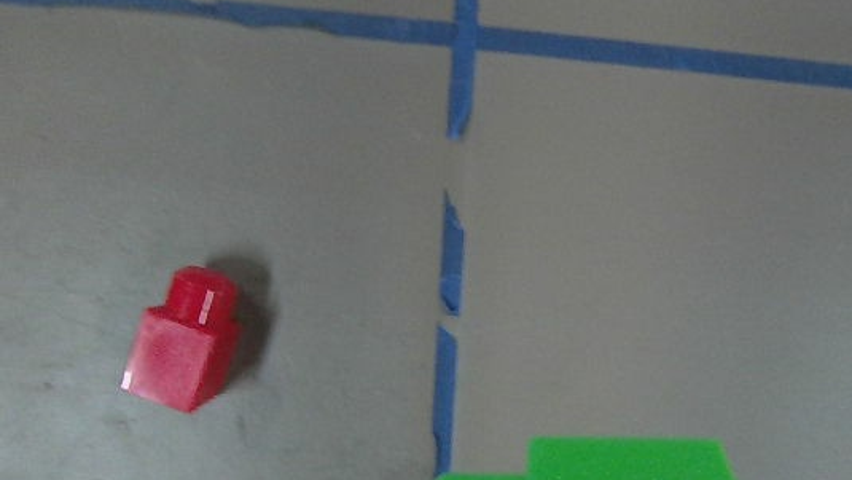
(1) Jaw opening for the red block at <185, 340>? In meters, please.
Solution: 0.04 meters or so.
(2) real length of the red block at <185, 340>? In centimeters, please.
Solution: It's 6 centimeters long.
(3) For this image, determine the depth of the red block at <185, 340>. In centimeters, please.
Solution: 31 centimeters from the camera.
